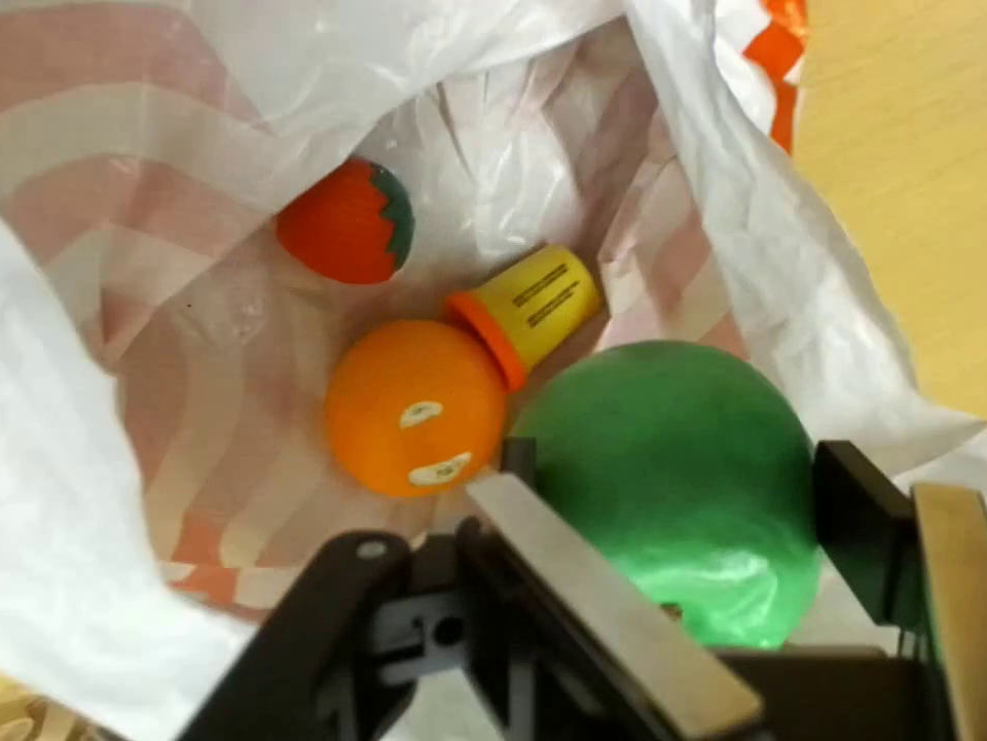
Question: Judging by the image, how wide do you think the orange is in inches? Tell me briefly.
Answer: 3.3 inches

